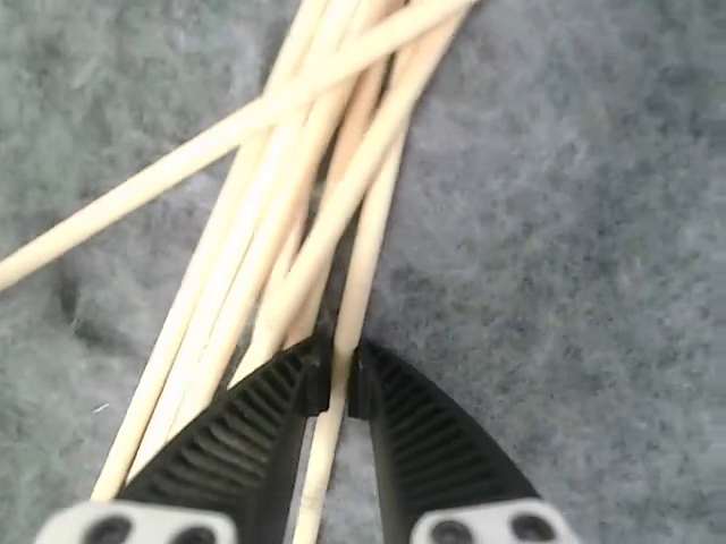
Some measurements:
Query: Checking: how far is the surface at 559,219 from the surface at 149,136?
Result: 94 mm
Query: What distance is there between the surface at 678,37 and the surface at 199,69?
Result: 101 mm
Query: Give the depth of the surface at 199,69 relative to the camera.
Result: 114 mm
